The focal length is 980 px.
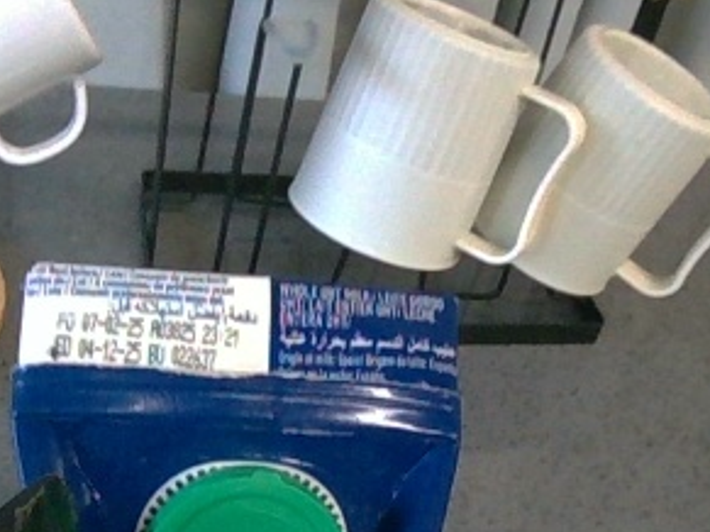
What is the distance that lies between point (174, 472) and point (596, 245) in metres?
0.32

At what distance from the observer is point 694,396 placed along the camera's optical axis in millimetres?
486

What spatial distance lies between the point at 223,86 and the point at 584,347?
0.989ft

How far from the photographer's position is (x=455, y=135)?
1.261 ft

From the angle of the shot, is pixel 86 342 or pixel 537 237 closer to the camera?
pixel 86 342

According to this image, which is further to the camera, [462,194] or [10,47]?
[462,194]

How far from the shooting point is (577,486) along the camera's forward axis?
41.6 cm

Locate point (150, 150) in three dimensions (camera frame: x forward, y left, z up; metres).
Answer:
(0.573, 0.119, 0.067)

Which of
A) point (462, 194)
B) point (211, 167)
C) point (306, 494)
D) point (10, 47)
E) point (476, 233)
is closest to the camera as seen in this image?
point (306, 494)

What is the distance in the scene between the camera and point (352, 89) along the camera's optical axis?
1.294 ft

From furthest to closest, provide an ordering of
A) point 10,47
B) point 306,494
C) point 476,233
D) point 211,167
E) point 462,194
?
point 211,167 → point 476,233 → point 462,194 → point 10,47 → point 306,494

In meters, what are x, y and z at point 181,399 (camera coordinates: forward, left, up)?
(0.141, 0.025, -0.019)

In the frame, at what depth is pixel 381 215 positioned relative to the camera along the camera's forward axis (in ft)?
1.30

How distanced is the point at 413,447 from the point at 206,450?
0.03m

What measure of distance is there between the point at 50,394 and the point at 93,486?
0.047 feet

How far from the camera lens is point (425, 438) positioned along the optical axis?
5.90 inches

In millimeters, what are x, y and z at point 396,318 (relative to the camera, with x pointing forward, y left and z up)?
(164, -7, -9)

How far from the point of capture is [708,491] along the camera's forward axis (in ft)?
1.41

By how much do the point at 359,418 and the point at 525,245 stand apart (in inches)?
11.06

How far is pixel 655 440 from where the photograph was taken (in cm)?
45.3

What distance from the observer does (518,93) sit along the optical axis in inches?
15.38

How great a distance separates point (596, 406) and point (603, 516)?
0.07 m
